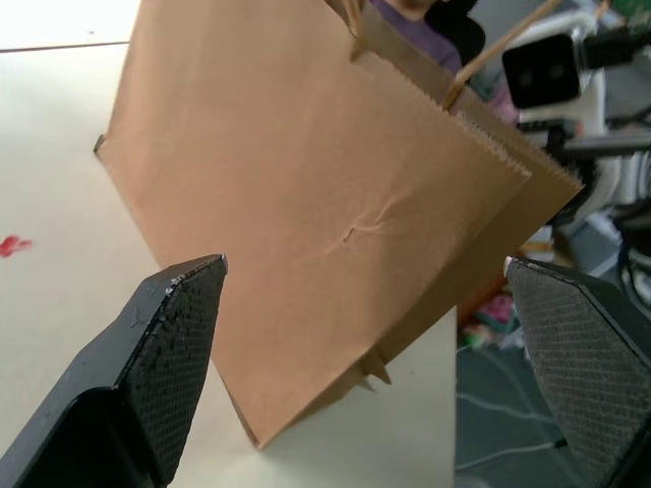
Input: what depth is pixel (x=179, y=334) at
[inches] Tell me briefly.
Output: Pixel (x=179, y=334) has a depth from the camera of 2.9 inches.
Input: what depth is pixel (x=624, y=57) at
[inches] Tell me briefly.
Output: Pixel (x=624, y=57) has a depth from the camera of 8.3 inches.
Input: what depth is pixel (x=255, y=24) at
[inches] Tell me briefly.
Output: Pixel (x=255, y=24) has a depth from the camera of 6.6 inches.
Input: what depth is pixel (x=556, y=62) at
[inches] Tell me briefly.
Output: Pixel (x=556, y=62) has a depth from the camera of 8.8 inches.
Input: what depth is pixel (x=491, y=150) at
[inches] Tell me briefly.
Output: Pixel (x=491, y=150) has a depth from the camera of 4.4 inches.
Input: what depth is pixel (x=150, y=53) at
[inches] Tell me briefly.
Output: Pixel (x=150, y=53) has a depth from the camera of 8.6 inches.
